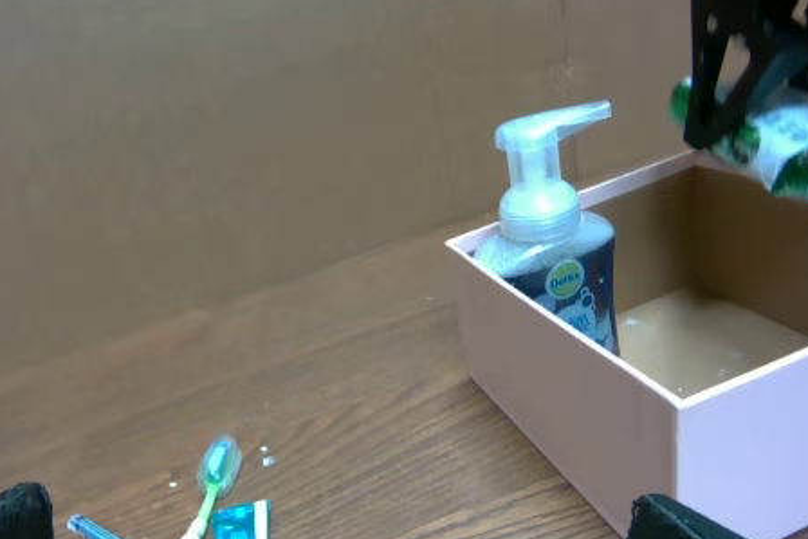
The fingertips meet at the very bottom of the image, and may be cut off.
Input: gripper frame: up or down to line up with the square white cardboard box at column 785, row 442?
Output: down
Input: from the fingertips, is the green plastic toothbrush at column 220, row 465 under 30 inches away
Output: yes
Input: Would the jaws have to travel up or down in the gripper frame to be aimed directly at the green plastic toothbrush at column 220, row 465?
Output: down
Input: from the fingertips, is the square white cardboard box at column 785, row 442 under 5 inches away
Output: no
